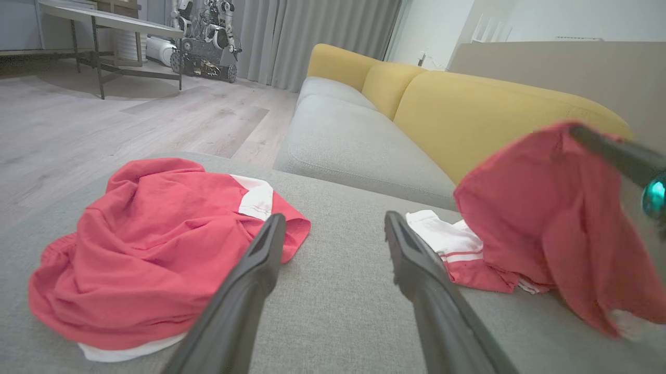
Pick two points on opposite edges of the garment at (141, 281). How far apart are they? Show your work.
Real size ≈ 23.0 cm
Endpoints: (81, 346), (239, 176)
Apparent size = √((239 - 81)² + (346 - 176)²) = 232 px
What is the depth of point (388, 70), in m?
1.92
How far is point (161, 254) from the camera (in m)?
0.20
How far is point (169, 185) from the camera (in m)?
0.26
